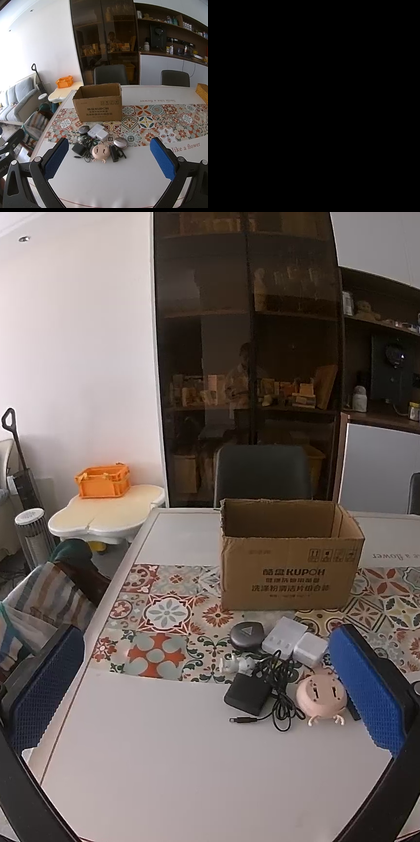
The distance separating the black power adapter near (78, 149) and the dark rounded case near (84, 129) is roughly 4.4 inches.
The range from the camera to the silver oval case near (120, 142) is 14.5 inches.
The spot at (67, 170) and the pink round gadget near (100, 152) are 6.5 inches apart.
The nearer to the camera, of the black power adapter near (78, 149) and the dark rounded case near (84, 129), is the black power adapter.
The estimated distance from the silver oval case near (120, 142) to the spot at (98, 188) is 8.1 inches.
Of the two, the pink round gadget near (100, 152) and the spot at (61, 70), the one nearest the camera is the pink round gadget near (100, 152).
